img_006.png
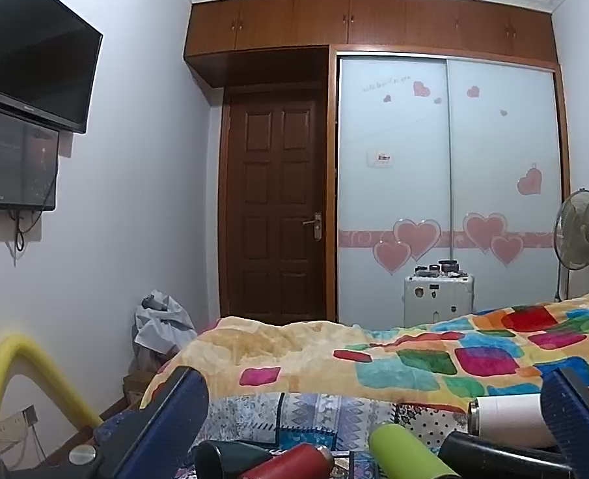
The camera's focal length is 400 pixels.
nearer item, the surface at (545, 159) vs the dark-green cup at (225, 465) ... dark-green cup at (225, 465)
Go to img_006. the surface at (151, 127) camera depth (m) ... 2.16
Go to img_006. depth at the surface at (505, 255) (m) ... 2.20
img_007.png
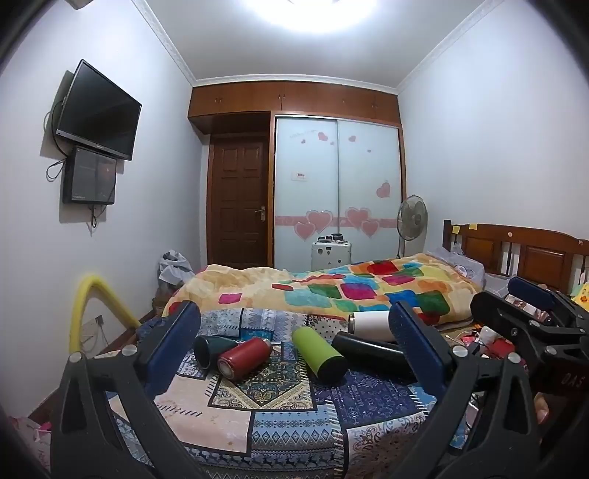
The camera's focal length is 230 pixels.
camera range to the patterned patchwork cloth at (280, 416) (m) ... 0.28
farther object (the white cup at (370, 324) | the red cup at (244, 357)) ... white cup
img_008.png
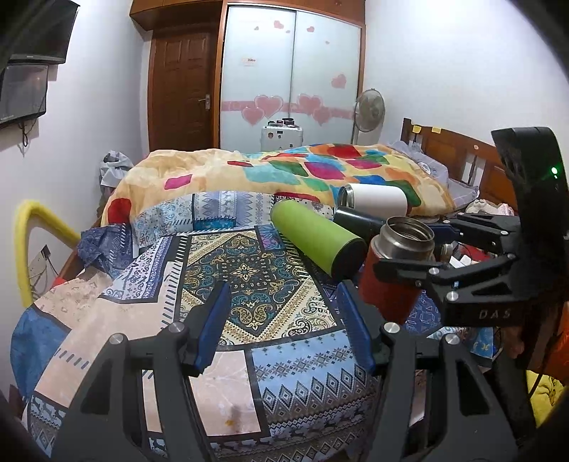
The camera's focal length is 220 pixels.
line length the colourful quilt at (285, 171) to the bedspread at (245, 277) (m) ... 0.54
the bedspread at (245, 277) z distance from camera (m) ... 0.29
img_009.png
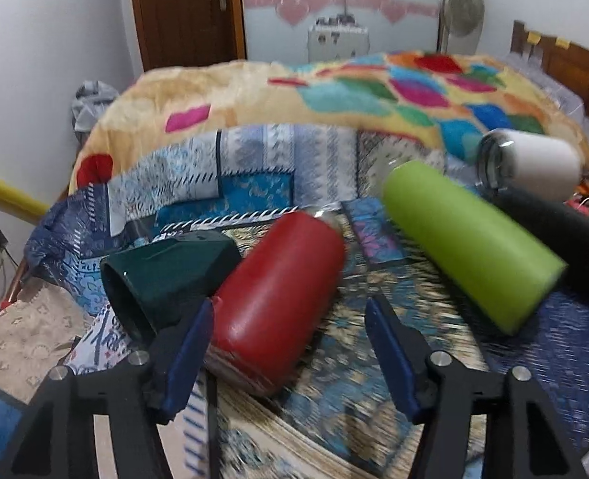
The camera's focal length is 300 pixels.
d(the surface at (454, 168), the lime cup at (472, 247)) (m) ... 0.43
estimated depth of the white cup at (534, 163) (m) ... 0.22
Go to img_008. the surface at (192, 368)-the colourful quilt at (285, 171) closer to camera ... surface at (192, 368)
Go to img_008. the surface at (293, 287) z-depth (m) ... 0.27
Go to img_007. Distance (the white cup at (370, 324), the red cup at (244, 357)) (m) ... 0.30
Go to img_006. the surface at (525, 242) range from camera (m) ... 2.18
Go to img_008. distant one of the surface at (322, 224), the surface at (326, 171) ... surface at (326, 171)
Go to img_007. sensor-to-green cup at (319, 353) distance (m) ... 0.39
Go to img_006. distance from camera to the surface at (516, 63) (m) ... 2.16
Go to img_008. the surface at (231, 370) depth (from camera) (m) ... 0.17
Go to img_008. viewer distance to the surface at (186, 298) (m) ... 0.24
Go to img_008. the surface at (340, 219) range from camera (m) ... 0.34
